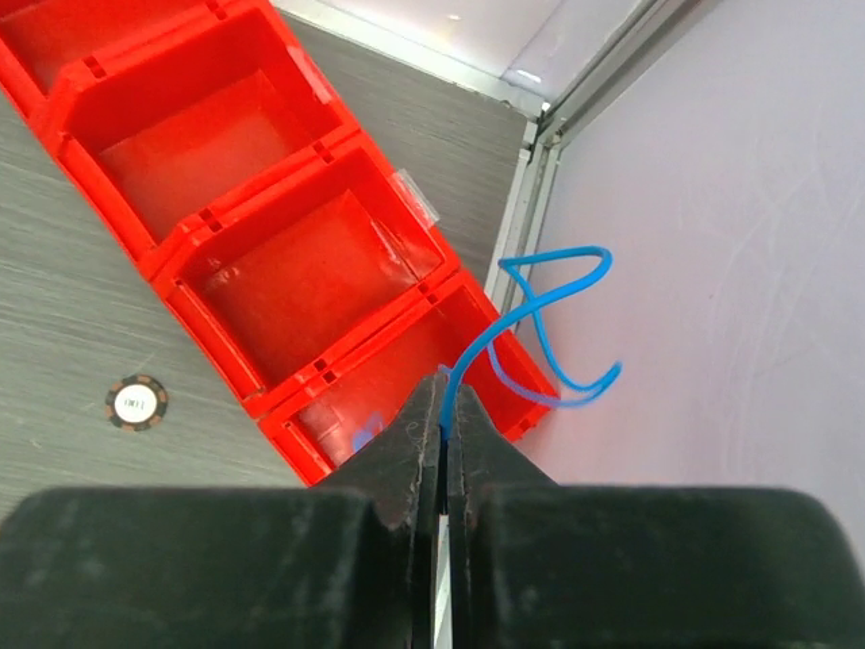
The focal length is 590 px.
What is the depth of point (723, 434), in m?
0.261
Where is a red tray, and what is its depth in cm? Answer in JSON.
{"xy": [307, 267], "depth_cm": 46.5}
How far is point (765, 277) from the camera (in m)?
0.267
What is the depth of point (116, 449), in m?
0.413
